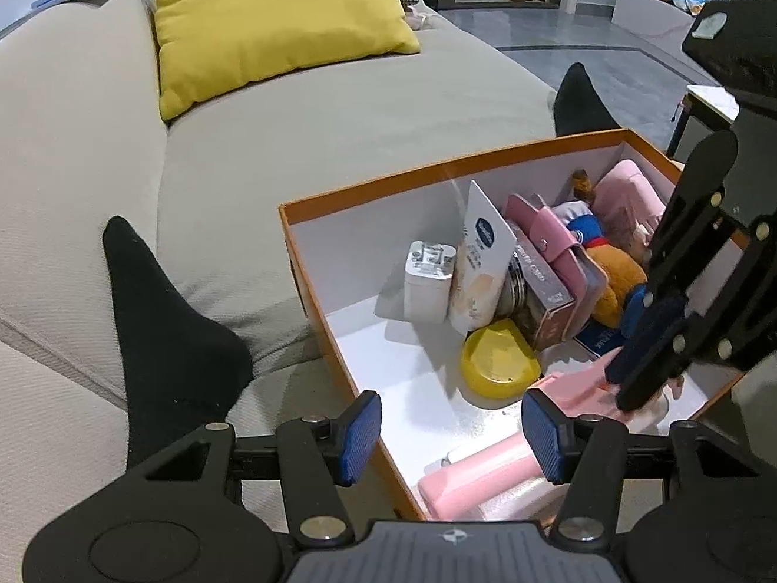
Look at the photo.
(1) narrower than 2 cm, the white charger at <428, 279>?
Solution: no
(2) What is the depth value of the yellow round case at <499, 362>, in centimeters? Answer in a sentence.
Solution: In this image, the depth of the yellow round case at <499, 362> is roughly 29.2 cm.
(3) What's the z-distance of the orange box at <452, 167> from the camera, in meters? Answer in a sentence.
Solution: In camera coordinates, the orange box at <452, 167> has a depth of 0.279 m.
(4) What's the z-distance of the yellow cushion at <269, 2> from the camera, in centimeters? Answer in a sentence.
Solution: Along the camera's viewing axis, the yellow cushion at <269, 2> is 55.1 cm out.
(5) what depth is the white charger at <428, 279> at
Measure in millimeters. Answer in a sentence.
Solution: The white charger at <428, 279> sits 294 mm from the camera.
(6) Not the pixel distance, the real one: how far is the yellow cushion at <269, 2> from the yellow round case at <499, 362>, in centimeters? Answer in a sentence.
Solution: The direct distance between the yellow cushion at <269, 2> and the yellow round case at <499, 362> works out to 66.6 cm.
